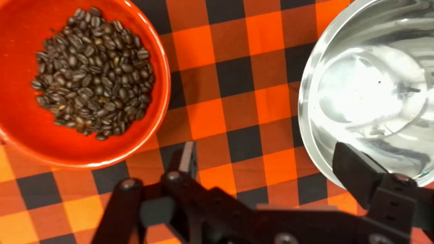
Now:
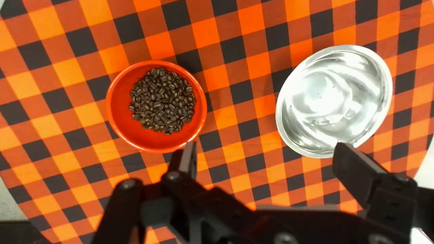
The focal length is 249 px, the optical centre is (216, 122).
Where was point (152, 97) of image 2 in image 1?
[71, 62]
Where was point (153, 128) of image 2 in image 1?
[75, 125]
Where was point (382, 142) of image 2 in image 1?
out of view
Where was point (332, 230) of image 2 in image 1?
on the gripper
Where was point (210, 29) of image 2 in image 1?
out of view
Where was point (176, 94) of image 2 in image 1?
[117, 60]
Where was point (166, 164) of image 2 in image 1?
[99, 196]
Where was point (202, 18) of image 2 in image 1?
out of view
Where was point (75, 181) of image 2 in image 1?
out of view
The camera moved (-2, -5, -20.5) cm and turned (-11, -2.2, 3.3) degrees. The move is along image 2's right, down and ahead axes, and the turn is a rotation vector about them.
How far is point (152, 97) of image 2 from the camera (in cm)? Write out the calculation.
In image 1: (71, 62)
Lens distortion: small
With the camera's turn undone = (71, 62) rotated by (11, 2.2, -3.3) degrees = (70, 19)
Parallax in x = 70 − 152 = -82 px
Pixels from centre = 70 − 216 = -146 px
Depth = (focal length × move right − pixels from centre × move ahead) ÷ parallax = (249 × (-2) − (-146) × (-20.5)) ÷ (-82) = (-498 − 2993) ÷ (-82) = -3491 ÷ (-82) = 42.6 cm
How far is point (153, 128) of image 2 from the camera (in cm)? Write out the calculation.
In image 1: (75, 125)
Lens distortion: small
With the camera's turn undone = (75, 125) rotated by (11, 2.2, -3.3) degrees = (85, 85)
Parallax in x = 85 − 153 = -68 px
Pixels from centre = 85 − 216 = -131 px
Depth = (focal length × move right − pixels from centre × move ahead) ÷ parallax = (249 × (-2) − (-131) × (-20.5)) ÷ (-68) = (-498 − 2685.5) ÷ (-68) = -3183.5 ÷ (-68) = 46.8 cm
